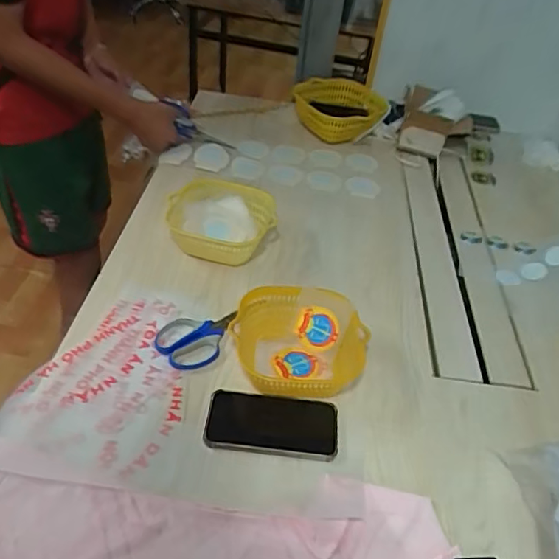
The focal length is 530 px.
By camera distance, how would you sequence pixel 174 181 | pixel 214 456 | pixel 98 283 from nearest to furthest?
pixel 214 456 → pixel 174 181 → pixel 98 283

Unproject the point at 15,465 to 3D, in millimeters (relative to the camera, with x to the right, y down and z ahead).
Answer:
(-296, 209, 599)

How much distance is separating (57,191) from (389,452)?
927mm

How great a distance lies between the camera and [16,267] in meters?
1.887

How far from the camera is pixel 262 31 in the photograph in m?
2.462

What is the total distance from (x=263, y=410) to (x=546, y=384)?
0.450 meters

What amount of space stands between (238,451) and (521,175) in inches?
36.32

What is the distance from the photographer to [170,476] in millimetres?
612

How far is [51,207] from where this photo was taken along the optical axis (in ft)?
3.935

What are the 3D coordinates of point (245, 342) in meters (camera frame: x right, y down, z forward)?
(-0.044, 0.080, 0.679)

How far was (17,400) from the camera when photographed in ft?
2.200

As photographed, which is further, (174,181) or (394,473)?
(174,181)

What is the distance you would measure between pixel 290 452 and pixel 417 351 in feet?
0.858

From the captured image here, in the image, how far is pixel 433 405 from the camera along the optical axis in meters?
0.722

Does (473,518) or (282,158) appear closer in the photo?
(473,518)

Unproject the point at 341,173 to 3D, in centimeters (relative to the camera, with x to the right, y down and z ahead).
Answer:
(13.6, -23.3, 117.4)

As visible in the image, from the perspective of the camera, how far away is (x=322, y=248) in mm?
950

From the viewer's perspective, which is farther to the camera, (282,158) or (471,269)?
(282,158)

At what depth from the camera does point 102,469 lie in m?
0.606

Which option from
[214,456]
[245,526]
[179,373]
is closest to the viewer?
[245,526]

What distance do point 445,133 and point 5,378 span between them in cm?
136.2

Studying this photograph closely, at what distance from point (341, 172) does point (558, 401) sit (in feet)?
2.087

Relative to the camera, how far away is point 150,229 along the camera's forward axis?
3.930ft
